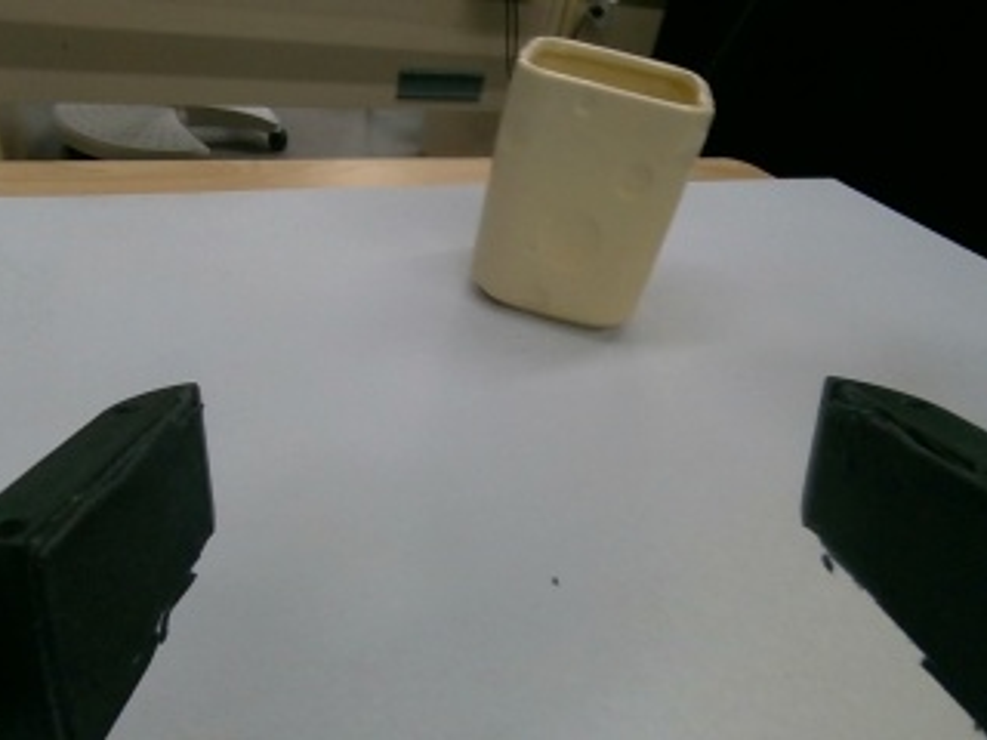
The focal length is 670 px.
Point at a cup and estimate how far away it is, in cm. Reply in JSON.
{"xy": [606, 124], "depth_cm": 26.0}
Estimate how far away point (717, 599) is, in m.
0.209
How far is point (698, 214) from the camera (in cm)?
47.3
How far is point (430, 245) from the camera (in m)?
0.369
